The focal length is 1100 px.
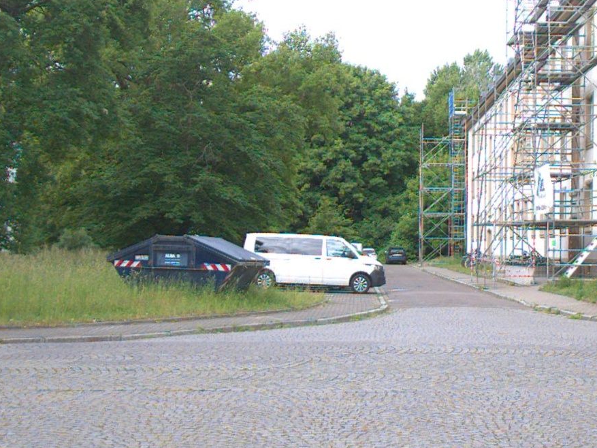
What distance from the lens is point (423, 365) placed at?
1398cm

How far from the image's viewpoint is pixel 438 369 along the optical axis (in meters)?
13.4

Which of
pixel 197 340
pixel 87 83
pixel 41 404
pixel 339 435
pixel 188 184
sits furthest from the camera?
pixel 188 184

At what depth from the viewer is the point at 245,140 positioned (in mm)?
54502

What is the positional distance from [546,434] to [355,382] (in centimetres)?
376

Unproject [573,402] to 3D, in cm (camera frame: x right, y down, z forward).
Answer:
(269, 167, 1057)

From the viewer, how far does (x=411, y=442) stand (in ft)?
28.1

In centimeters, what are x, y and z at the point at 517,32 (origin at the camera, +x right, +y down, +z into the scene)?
(962, -802, 4778)

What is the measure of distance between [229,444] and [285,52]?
5706 cm

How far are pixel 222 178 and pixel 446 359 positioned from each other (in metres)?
42.4

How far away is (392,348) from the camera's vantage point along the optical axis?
52.1 feet

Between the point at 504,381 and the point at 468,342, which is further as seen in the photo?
the point at 468,342

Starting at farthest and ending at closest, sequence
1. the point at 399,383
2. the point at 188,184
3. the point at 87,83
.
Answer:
1. the point at 188,184
2. the point at 87,83
3. the point at 399,383

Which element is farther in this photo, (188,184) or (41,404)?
(188,184)

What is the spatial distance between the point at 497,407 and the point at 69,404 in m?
4.10

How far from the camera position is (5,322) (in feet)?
69.9

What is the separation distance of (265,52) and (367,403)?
55.1 meters

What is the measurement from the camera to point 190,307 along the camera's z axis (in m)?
24.1

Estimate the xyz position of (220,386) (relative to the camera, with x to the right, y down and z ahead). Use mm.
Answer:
(-846, 1682, 11999)

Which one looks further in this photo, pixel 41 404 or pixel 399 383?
pixel 399 383

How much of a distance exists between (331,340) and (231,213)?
42318 mm

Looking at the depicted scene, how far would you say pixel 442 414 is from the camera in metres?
9.85

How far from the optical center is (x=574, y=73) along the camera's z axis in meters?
45.7
